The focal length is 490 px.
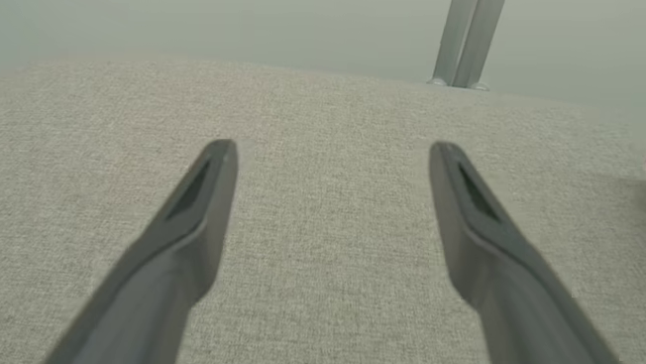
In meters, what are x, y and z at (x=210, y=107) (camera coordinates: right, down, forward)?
(-0.086, -0.058, 0.367)

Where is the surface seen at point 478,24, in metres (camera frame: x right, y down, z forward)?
(0.236, -0.239, 0.709)

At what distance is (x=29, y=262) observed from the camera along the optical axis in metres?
0.239

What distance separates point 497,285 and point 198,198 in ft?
0.169

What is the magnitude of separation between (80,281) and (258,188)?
0.347 ft

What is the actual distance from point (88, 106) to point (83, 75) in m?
0.062

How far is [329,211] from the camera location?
28.2 centimetres

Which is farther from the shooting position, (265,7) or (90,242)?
(265,7)

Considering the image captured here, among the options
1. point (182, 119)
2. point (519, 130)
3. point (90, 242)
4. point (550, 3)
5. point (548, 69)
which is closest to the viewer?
point (90, 242)

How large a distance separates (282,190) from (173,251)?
21.6 centimetres

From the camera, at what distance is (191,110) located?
1.178 ft

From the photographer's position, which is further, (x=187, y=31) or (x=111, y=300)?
(x=187, y=31)

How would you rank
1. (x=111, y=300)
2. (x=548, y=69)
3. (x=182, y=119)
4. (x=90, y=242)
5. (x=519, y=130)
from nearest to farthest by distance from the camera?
(x=111, y=300), (x=90, y=242), (x=182, y=119), (x=519, y=130), (x=548, y=69)

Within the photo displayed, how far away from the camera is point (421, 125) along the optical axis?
372mm

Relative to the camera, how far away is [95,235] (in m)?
0.255

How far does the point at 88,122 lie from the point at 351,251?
0.695ft

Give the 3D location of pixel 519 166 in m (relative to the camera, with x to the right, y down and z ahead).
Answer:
(0.138, -0.012, 0.338)

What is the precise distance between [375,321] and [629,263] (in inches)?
6.11

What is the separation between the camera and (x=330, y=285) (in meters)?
0.243

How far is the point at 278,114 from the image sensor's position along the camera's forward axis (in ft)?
1.193

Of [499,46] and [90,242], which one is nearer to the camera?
[90,242]

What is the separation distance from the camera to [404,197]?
0.978 ft

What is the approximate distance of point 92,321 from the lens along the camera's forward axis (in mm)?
65
